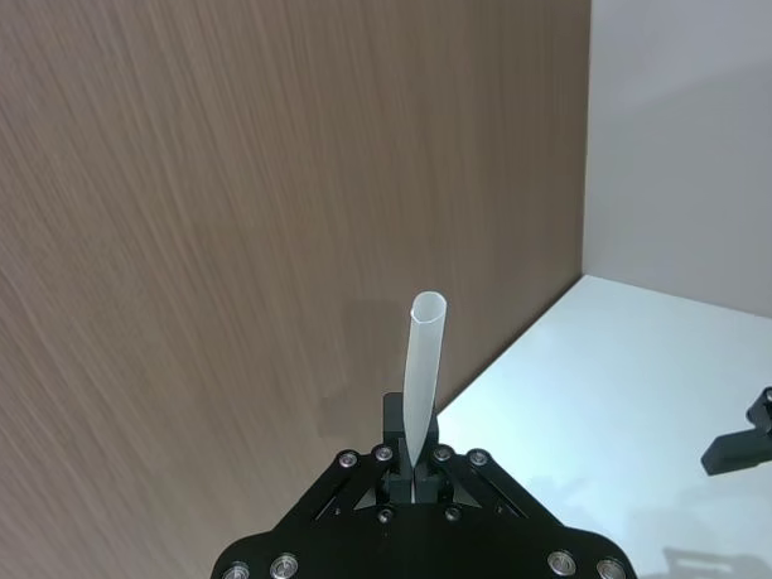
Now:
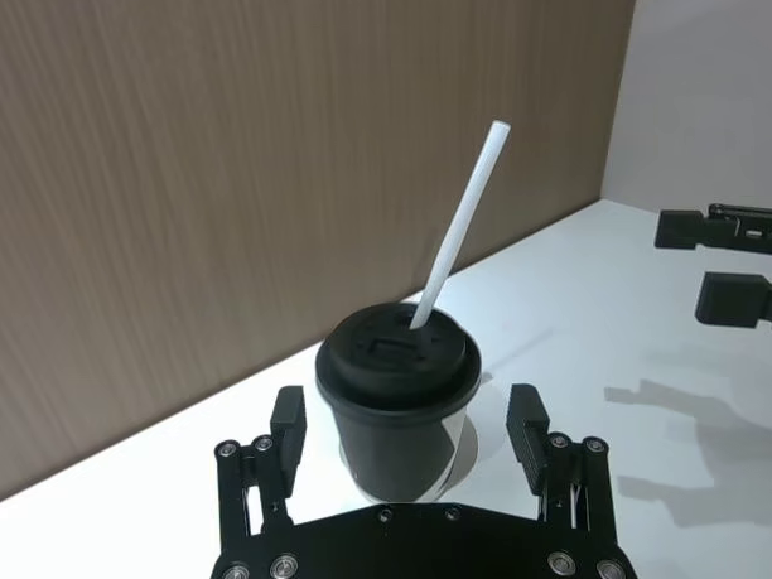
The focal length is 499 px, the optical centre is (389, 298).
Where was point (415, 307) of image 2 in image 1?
hidden
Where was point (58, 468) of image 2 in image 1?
out of view
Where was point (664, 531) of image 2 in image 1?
out of view
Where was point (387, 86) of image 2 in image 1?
[358, 259]
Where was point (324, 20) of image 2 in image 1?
[284, 227]
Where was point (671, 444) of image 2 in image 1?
out of view
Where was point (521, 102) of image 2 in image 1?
[494, 220]
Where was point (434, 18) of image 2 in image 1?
[396, 182]
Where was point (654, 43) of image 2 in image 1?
[615, 130]
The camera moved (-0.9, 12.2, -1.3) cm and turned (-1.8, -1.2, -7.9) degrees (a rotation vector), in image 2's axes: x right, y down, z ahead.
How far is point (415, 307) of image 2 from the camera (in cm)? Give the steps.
In image 1: hidden, so can't triangulate
Depth ≈ 29.4 cm
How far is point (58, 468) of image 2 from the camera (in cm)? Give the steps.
In image 1: out of view, so can't triangulate
Depth ≈ 32.8 cm
